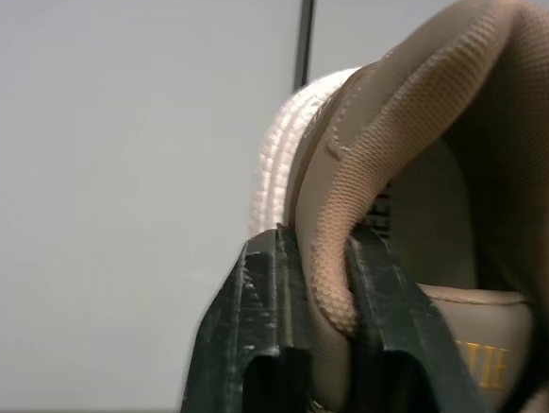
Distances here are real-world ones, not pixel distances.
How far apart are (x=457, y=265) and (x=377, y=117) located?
5.9cm

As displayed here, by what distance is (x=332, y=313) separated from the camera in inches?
2.52

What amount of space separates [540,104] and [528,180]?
2.0 cm

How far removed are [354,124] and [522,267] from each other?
0.196 feet

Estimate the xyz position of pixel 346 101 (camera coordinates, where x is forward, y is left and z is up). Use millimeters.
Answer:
(76, -15, 21)

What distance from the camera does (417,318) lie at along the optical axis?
0.197 feet

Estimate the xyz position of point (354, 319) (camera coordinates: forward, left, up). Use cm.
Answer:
(6.4, -1.4, -1.9)

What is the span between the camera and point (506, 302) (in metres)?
0.085

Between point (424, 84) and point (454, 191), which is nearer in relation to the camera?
point (424, 84)

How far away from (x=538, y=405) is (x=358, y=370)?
4.6 cm

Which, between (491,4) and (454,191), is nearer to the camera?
(491,4)

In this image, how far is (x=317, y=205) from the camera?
0.073 meters

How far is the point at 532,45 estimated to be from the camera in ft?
0.214

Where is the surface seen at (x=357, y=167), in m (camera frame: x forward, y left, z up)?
(0.071, -0.016, 0.007)

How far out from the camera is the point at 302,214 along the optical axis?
77 mm

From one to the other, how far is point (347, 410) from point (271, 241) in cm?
3.4

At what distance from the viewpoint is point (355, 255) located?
7.1cm

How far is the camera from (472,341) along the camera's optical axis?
0.264ft

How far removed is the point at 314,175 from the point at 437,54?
30 mm

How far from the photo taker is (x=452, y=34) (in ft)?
0.204
